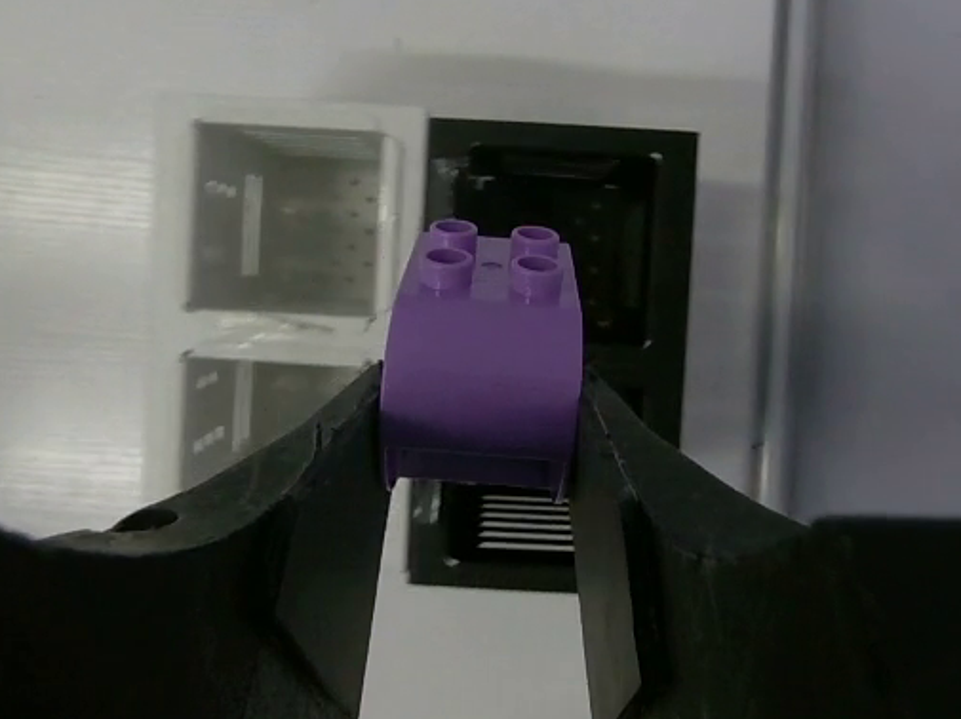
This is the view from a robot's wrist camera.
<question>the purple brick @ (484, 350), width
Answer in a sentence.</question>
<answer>The breadth of the purple brick @ (484, 350) is about 3.4 centimetres.</answer>
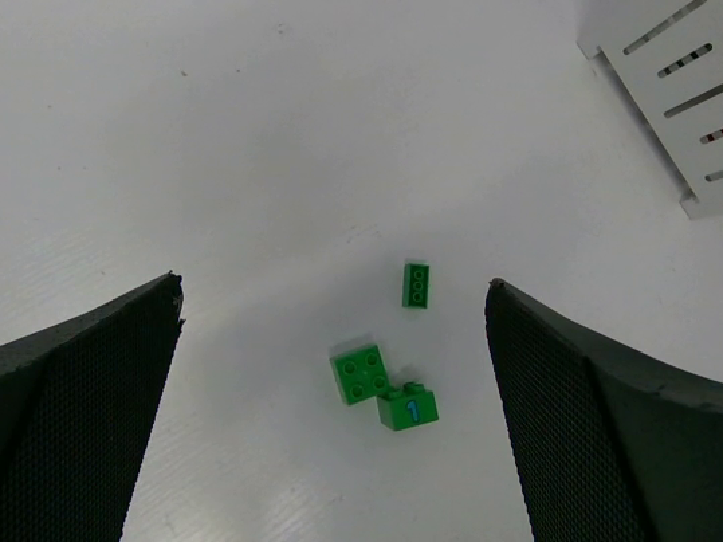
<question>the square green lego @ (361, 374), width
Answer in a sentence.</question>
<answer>The breadth of the square green lego @ (361, 374) is about 3.3 centimetres.</answer>
